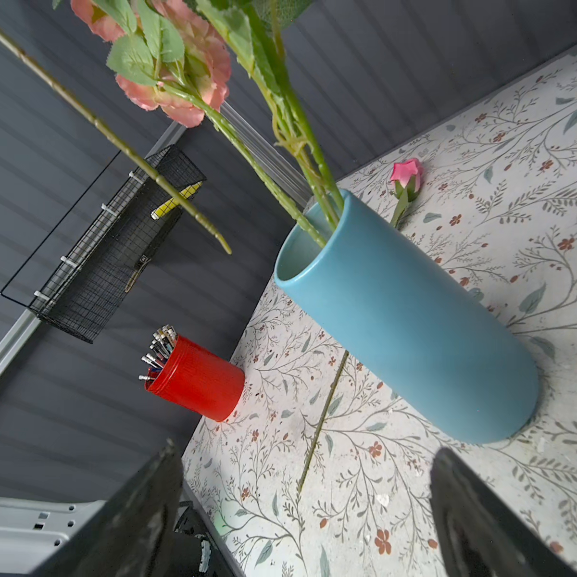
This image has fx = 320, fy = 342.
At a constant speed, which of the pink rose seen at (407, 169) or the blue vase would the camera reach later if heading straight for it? the pink rose
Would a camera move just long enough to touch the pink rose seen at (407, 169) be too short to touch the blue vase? no
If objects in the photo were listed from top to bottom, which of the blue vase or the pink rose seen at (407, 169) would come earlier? the pink rose
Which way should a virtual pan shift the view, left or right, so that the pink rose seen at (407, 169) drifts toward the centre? right
